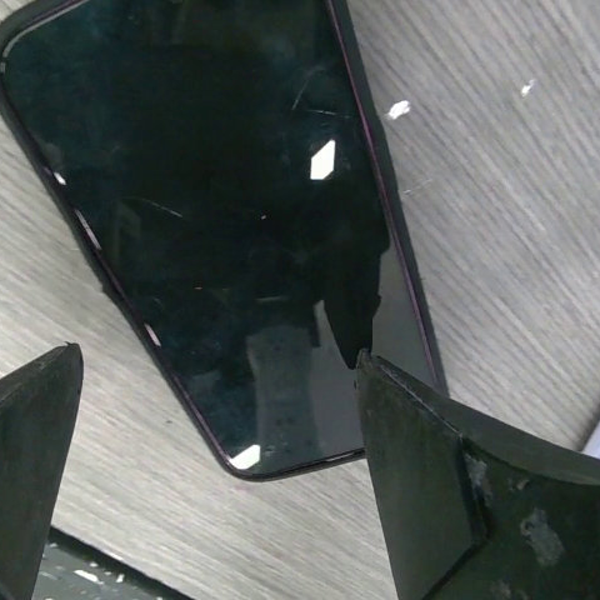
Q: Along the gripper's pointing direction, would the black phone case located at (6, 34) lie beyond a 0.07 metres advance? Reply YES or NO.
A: NO.
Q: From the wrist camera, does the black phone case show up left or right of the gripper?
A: I'd say left.
